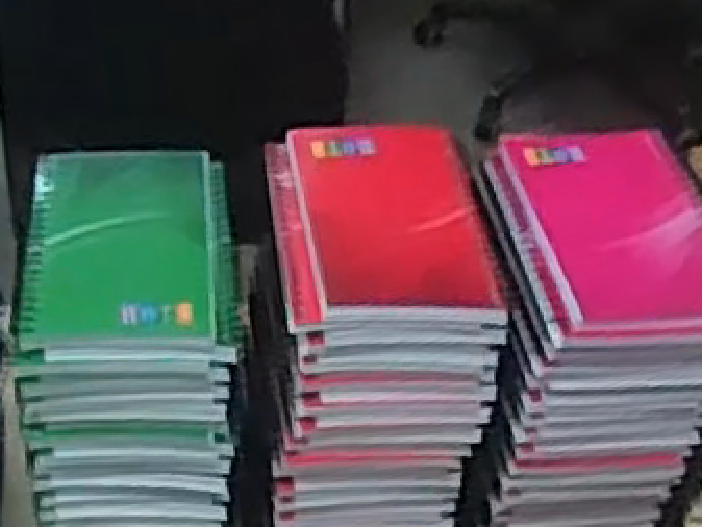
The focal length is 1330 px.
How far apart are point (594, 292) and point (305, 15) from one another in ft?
6.047

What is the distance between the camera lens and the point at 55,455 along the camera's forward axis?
0.589m

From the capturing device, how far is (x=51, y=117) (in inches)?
95.08

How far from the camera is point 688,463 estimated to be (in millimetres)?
663

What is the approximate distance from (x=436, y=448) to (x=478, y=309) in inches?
3.49

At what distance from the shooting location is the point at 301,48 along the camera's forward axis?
2.387 meters

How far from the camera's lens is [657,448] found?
648mm

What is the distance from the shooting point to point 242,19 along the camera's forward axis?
92.07 inches

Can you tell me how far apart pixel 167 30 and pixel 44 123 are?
0.299 metres

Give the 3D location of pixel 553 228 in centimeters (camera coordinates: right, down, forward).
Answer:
(9.3, -1.6, 62.4)

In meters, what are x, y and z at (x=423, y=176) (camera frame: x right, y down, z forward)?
(0.035, -0.042, 0.650)

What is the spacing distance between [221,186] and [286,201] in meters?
0.035

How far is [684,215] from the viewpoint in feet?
2.079

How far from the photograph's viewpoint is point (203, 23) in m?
2.329

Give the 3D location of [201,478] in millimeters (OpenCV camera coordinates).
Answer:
(-70, 100, 614)

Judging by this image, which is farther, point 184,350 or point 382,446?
point 382,446

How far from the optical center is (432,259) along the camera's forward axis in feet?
1.981

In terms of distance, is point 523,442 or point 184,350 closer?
point 184,350

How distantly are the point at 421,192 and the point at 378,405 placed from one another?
0.107 m

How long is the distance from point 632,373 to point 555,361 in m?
0.040
